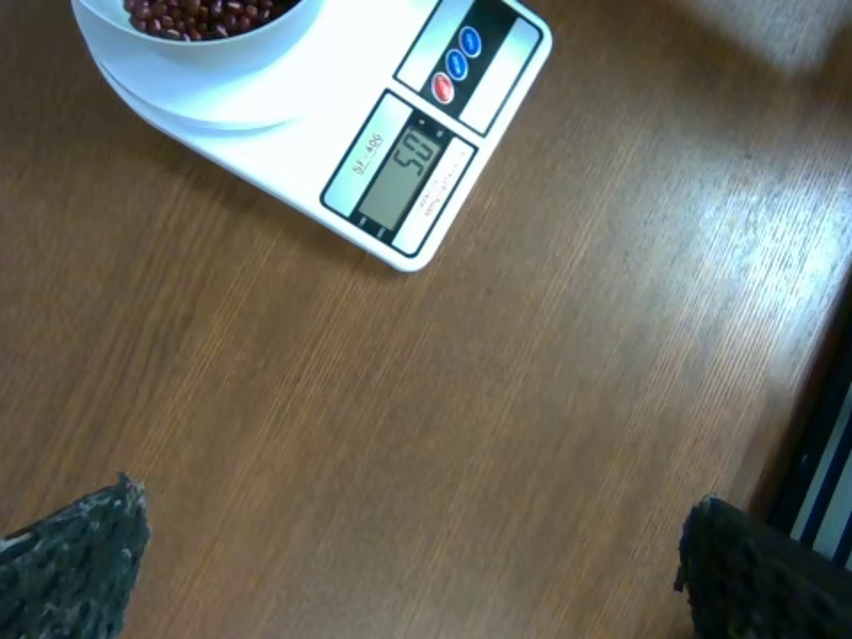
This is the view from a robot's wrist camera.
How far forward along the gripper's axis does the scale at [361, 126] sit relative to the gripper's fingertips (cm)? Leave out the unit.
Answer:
22.6
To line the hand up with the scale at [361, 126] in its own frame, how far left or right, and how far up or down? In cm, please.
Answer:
3.1 left / 3.3 up
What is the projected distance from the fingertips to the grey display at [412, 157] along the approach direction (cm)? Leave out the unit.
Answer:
22.5
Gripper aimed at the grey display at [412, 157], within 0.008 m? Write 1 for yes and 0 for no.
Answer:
0
